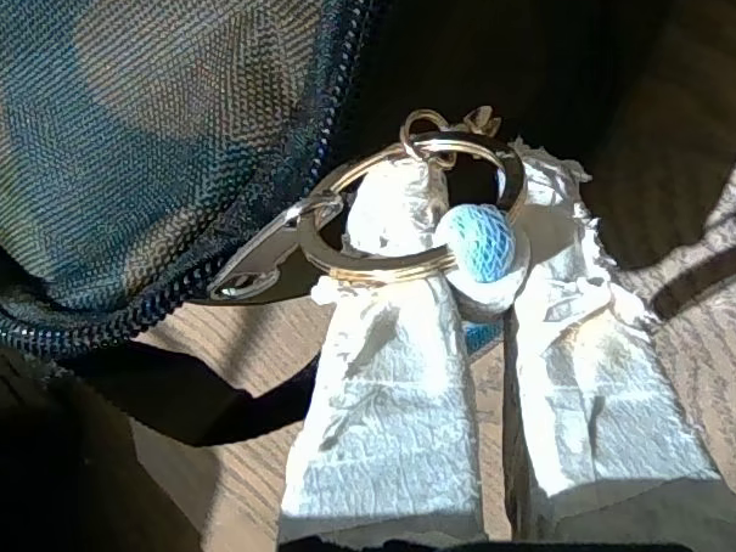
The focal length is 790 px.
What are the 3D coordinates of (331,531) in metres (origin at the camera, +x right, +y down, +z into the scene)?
(-0.003, 0.022, 0.071)

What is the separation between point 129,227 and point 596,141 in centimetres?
16.7

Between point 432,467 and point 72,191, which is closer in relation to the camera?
point 432,467

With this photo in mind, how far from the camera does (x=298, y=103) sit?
0.12 metres

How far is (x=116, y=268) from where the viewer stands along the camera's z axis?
0.15 m

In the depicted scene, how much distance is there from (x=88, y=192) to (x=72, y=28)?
30 mm

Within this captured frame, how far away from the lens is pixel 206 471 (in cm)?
41.3

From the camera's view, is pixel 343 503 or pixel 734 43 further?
pixel 734 43

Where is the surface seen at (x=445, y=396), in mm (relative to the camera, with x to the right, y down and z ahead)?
(8, 12, 82)

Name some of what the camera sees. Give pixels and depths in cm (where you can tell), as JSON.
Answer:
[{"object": "small blue ball", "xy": [479, 243], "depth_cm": 9.1}, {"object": "zipper pull ring", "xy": [410, 196]}]

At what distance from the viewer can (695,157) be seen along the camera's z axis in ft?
0.78

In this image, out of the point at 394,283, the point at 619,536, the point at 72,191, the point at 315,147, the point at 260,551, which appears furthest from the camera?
the point at 260,551

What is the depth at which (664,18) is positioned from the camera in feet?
0.77

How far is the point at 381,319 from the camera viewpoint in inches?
3.47

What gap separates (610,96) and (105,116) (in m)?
0.17

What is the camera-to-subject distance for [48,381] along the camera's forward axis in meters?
0.46

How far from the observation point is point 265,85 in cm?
11.7
